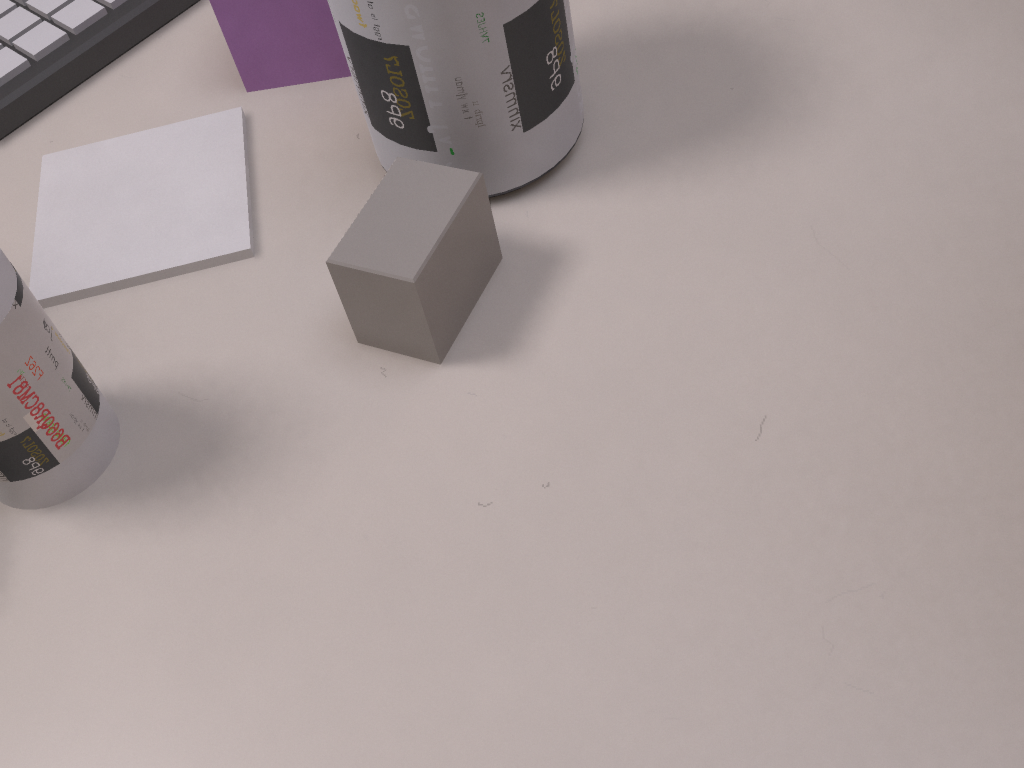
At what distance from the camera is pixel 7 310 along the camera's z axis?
310mm

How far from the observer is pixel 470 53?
0.355 m

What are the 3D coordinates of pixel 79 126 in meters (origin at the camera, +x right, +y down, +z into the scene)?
(-0.167, -0.099, 0.466)

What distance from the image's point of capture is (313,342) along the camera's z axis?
0.378m

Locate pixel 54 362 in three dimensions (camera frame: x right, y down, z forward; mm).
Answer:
(-125, -6, 331)

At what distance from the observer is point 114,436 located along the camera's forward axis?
363mm

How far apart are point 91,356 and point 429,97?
0.450 ft

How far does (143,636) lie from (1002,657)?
217 millimetres

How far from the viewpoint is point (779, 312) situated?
0.356m

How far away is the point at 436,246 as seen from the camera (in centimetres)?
34.2

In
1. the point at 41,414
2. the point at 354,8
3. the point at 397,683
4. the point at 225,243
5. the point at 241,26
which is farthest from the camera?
the point at 241,26

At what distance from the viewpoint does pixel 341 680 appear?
12.04 inches

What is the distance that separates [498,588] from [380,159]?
16.9cm

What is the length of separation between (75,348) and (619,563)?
0.643 feet

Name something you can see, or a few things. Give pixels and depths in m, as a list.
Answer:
- tile (142,208): 0.423 m

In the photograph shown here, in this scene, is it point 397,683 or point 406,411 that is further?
point 406,411

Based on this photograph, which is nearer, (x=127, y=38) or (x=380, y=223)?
(x=380, y=223)

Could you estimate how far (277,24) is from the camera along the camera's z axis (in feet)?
1.440
